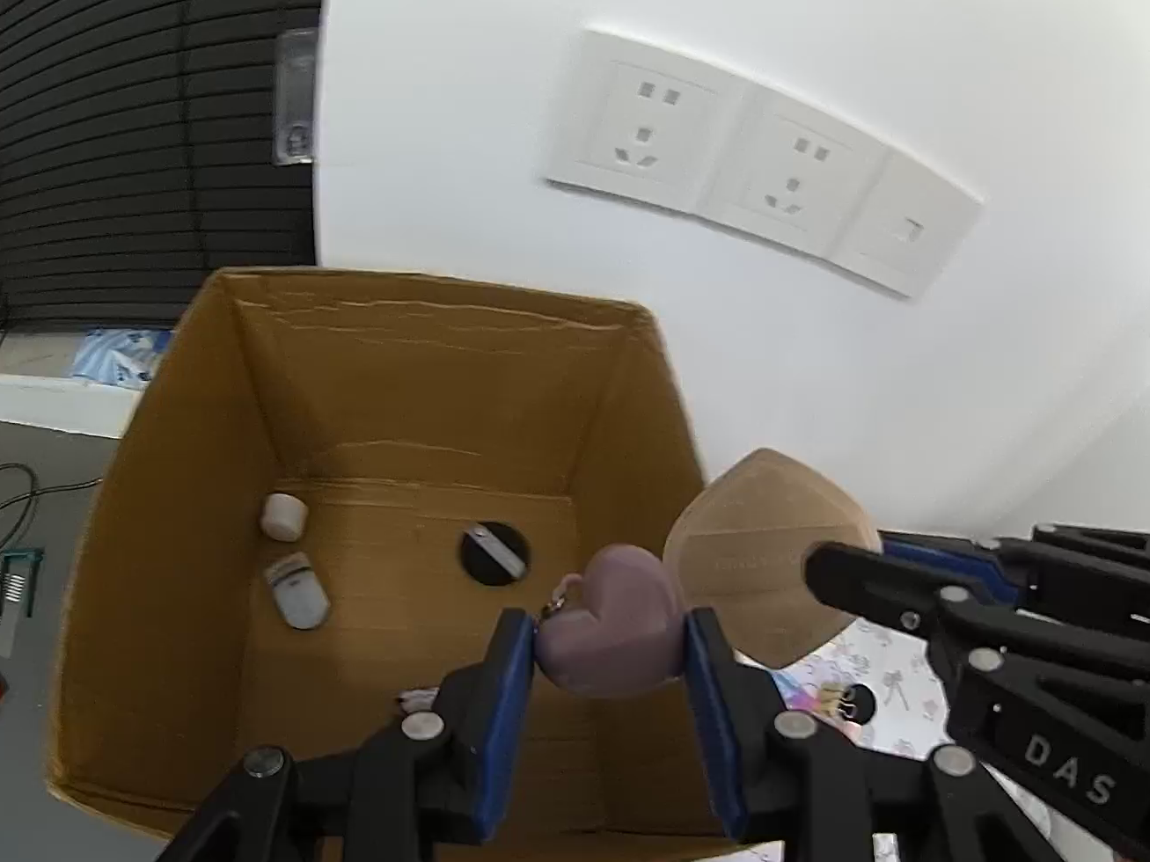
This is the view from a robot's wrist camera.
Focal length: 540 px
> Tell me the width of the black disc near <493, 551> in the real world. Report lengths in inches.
Roughly 2.2 in
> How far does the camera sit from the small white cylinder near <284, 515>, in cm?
Roughly 35.8 cm
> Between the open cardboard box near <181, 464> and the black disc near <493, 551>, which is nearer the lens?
The open cardboard box
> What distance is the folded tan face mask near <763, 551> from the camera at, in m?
Roughly 0.167 m
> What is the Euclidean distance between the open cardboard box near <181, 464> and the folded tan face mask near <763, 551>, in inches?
Roughly 11.6 in
